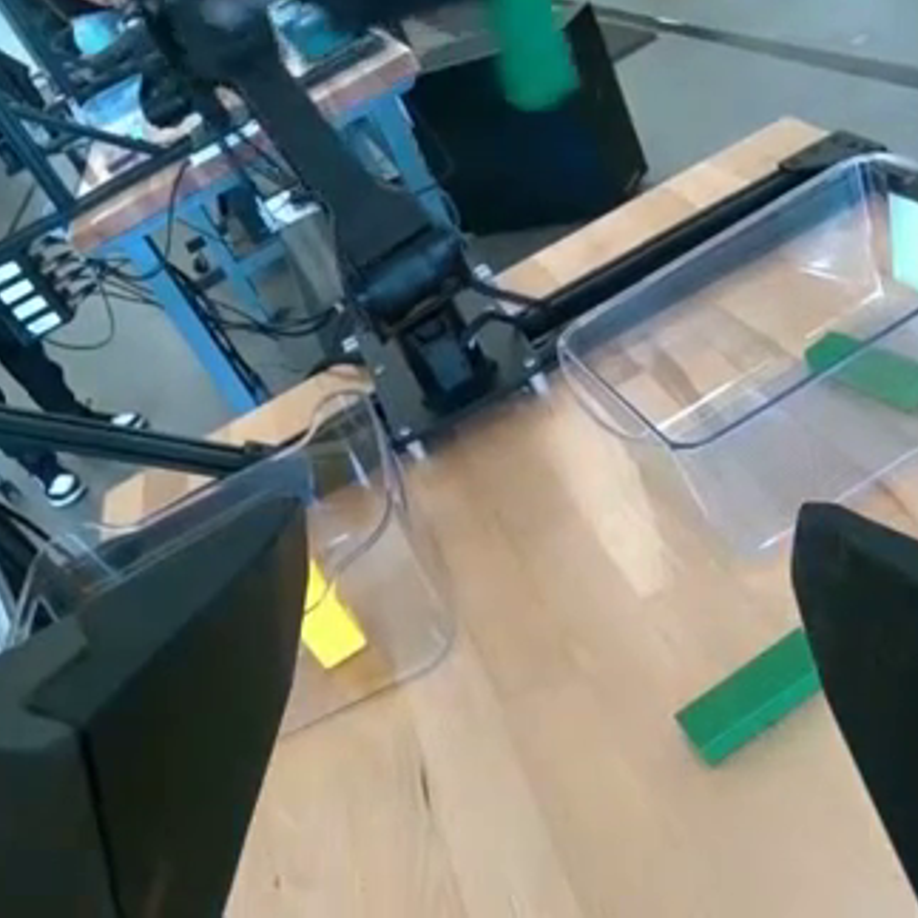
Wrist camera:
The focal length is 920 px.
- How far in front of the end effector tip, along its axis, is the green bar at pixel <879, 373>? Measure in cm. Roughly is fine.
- ~35 centimeters
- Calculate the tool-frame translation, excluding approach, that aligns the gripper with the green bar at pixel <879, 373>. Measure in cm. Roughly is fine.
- right: 21 centimeters and down: 10 centimeters
